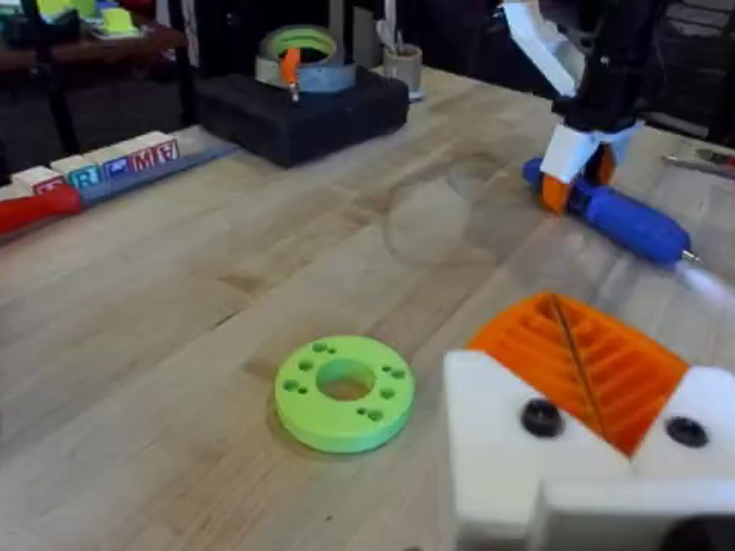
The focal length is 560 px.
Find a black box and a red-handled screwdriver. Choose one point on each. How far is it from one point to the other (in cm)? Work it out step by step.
Black box: at (300, 106), depth ≈ 64.5 cm
Red-handled screwdriver: at (25, 207), depth ≈ 48.3 cm
Offset in the image plane ≈ 24.7 cm
Depth offset = 64.5 - 48.3 = 16.2 cm
Distance = √(offset in the image plane² + depth offset²) = √(24.7² + 16.2²) = 29.5 cm
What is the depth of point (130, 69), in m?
3.088
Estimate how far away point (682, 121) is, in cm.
166.0
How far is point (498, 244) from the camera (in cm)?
55.8
